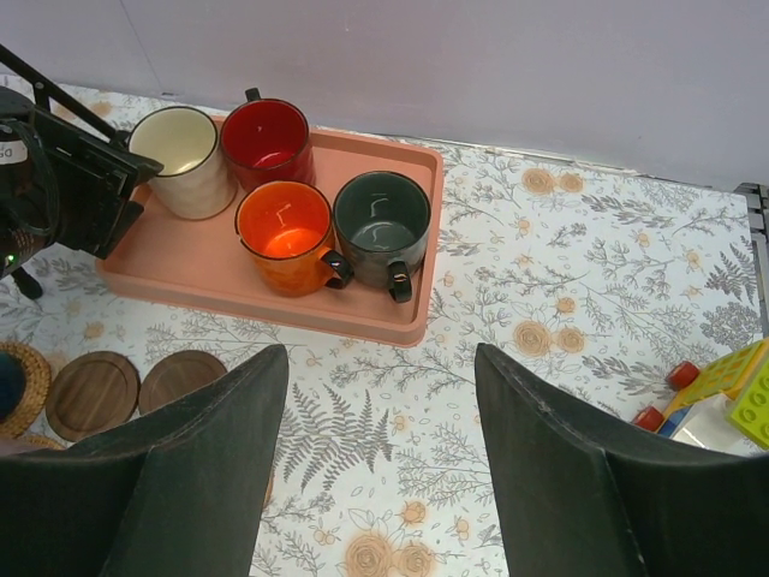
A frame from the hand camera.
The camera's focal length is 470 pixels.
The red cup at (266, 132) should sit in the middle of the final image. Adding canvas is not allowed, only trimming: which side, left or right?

right

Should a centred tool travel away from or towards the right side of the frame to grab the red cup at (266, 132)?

away from

